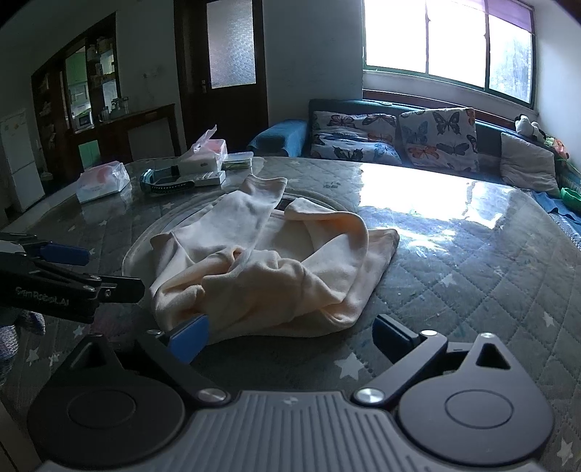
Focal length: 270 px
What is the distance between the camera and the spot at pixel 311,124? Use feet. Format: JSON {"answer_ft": 6.2}
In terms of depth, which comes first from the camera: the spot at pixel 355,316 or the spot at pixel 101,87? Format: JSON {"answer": "spot at pixel 355,316"}
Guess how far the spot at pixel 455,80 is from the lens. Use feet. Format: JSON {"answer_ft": 6.6}
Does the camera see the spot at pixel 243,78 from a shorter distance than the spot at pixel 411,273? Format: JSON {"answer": false}
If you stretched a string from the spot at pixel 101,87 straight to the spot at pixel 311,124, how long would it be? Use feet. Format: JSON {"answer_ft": 9.0}
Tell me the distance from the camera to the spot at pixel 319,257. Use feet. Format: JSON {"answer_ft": 0.9}
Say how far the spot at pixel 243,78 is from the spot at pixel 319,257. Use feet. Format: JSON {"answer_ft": 8.6}
